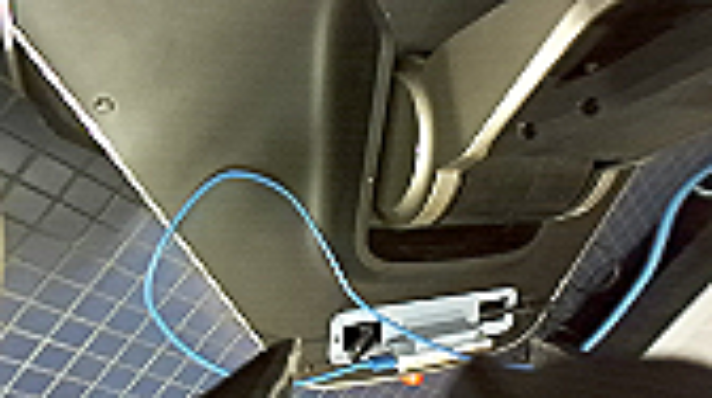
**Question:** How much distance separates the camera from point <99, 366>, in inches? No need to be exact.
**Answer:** 25

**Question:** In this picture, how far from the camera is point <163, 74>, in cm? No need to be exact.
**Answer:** 25

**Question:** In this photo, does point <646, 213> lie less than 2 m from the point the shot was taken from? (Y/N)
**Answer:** Y.

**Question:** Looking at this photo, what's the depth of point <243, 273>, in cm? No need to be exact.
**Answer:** 31

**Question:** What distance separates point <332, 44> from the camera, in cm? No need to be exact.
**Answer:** 28

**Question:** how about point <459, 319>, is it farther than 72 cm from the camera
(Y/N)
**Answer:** N.

